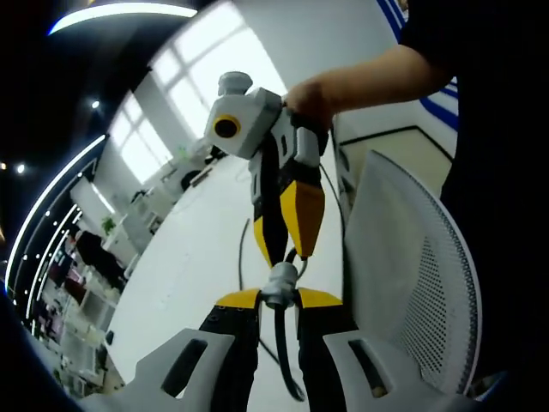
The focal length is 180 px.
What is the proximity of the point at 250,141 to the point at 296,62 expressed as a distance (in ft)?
7.210

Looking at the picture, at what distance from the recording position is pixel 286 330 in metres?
0.306

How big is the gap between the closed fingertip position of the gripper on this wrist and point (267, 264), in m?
0.358

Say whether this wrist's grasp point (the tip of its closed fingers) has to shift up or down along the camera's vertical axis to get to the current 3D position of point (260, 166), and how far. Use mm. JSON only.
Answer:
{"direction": "up", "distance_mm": 99}

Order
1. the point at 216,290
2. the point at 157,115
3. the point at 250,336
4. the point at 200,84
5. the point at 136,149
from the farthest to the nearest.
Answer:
the point at 136,149
the point at 157,115
the point at 200,84
the point at 216,290
the point at 250,336

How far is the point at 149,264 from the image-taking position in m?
0.771

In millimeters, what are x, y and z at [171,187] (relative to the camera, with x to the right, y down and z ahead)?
(-1028, -193, 1555)

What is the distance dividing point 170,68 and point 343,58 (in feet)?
7.820

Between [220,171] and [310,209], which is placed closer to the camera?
[310,209]

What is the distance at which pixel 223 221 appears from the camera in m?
0.725

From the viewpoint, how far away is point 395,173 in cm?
19.3

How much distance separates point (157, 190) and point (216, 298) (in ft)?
10.054

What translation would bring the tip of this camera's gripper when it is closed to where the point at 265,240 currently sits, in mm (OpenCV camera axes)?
(-13, -32, 27)

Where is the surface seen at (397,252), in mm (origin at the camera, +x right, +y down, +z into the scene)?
(163, 62, 201)

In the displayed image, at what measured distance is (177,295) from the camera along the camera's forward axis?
0.514 metres

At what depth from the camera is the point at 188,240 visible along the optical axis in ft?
2.467

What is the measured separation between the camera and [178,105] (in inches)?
83.25

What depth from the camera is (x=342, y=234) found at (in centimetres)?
42.3

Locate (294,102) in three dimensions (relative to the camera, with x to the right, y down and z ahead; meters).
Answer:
(0.021, -0.123, 0.188)

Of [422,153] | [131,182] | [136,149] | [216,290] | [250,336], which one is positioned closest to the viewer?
[250,336]

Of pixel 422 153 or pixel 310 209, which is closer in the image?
pixel 310 209

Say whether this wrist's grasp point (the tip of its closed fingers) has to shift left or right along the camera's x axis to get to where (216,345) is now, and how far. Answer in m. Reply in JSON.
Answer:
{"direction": "left", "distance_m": 0.025}

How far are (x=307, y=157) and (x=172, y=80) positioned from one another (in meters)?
2.960

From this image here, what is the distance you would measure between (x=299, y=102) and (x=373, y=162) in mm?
141

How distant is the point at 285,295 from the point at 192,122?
9.395ft

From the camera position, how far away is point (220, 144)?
0.177m
